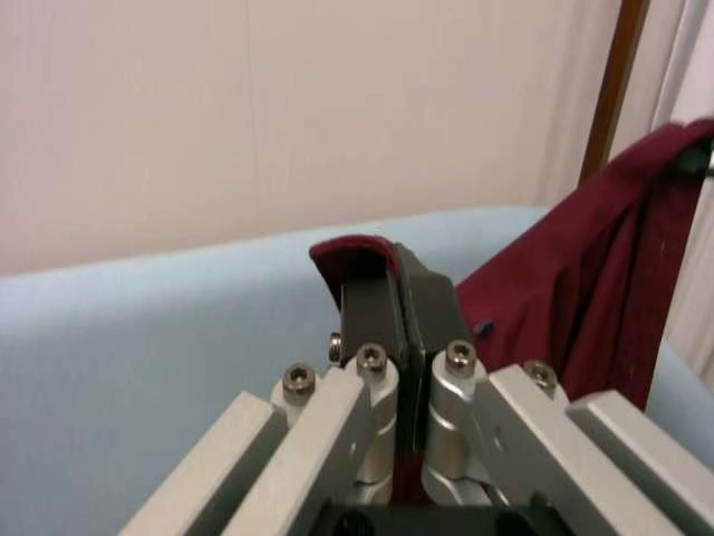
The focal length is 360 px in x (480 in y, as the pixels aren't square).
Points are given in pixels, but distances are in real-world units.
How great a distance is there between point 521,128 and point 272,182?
1.873 ft

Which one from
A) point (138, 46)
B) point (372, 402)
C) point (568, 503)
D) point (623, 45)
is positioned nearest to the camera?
point (568, 503)

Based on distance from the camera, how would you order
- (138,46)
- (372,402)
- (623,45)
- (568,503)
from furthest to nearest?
(623,45)
(138,46)
(372,402)
(568,503)

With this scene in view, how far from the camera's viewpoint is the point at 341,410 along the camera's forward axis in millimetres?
76

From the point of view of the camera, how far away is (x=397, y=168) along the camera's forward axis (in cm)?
72.3

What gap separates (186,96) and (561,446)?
0.603m

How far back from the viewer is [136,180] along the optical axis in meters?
0.553

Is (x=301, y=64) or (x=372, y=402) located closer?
(x=372, y=402)

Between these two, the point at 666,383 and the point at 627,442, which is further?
the point at 666,383

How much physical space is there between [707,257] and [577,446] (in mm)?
1342

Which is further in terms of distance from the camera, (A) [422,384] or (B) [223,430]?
(A) [422,384]

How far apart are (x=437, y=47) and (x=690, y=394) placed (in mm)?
622

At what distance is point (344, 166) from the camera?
2.229 ft

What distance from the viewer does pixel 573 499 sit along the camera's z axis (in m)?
0.061

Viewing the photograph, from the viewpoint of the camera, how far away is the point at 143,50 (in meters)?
0.509

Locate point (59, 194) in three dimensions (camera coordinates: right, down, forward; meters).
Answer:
(-0.421, -0.082, 0.519)

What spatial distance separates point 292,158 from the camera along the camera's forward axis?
63.7cm

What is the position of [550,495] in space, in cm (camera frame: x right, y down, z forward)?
(3.6, 3.1, 6.6)

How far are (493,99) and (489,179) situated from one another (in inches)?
5.10

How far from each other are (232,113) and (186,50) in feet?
0.292

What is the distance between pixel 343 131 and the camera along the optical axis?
658 mm

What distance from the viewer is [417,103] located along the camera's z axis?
27.53 inches

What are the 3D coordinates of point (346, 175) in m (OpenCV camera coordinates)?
(-0.010, -0.134, 0.685)
